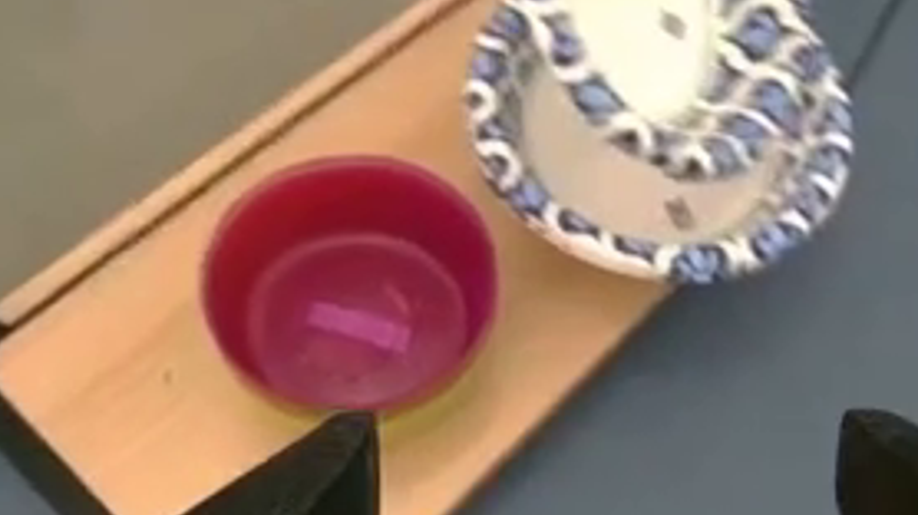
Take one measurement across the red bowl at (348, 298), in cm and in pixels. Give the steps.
True size ≈ 12.0 cm
Edges: (203, 282), (496, 282)
Size in the image = 496 - 203 = 293 px
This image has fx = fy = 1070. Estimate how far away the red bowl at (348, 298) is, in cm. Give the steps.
Distance = focal length × true size / size in the image = 1070 × 12.0 / 293 = 43.8 cm
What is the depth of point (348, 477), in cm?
8.9
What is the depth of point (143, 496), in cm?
43.5
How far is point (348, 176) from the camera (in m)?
0.459
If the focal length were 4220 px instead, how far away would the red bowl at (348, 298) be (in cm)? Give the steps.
Distance = focal length × true size / size in the image = 4220 × 12.0 / 293 = 172.8 cm
